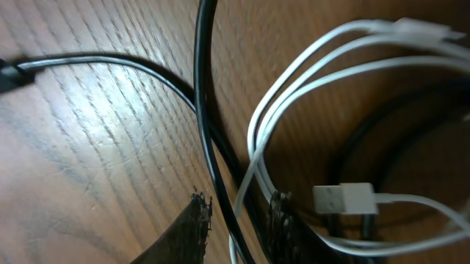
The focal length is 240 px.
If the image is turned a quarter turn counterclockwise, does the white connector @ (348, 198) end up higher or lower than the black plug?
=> Higher.
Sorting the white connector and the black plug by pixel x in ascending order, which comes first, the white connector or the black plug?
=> The black plug.
